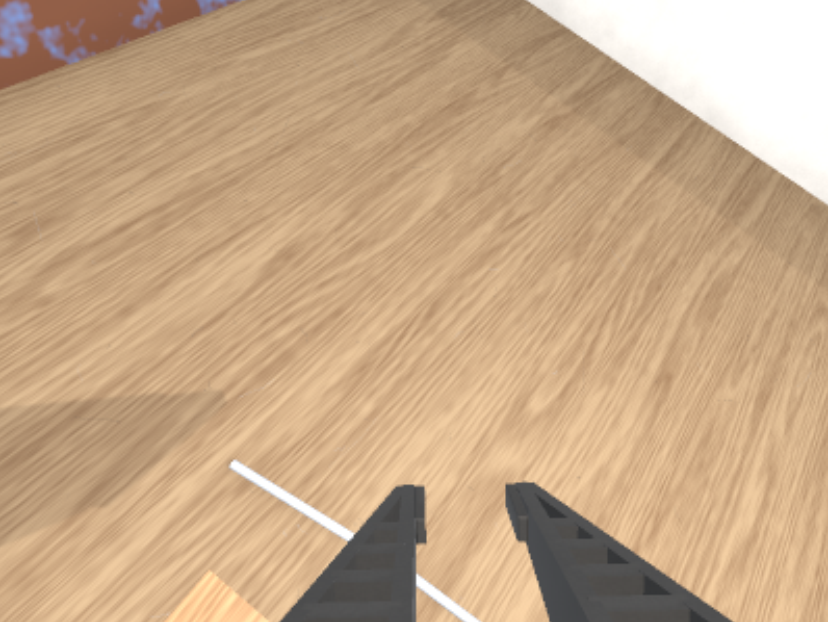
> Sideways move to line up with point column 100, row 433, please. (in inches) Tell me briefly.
8.0 inches to the left, more or less.
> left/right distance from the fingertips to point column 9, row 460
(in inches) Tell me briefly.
Should be 9.6 inches to the left.
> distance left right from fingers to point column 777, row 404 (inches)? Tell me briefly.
Estimate: 11.7 inches to the right.
